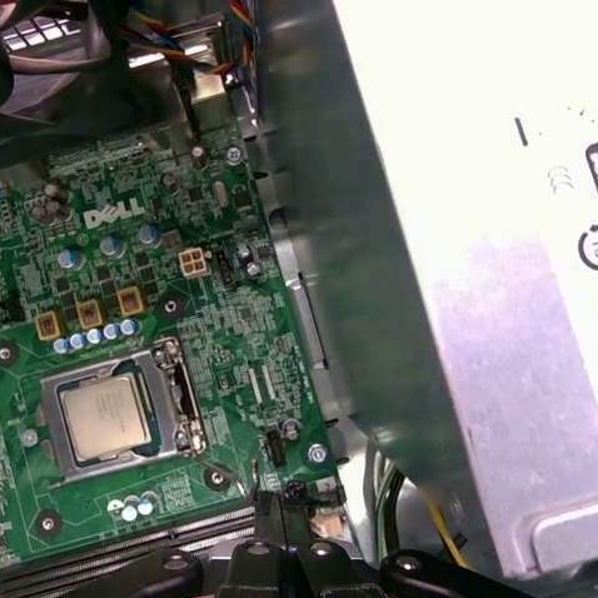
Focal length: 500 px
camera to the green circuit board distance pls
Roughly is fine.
Estimated at 21 cm.
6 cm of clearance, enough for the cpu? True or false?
true
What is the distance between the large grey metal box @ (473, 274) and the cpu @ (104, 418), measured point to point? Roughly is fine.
Approximately 17 cm.
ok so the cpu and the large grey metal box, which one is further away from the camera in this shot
I'd go with the cpu.
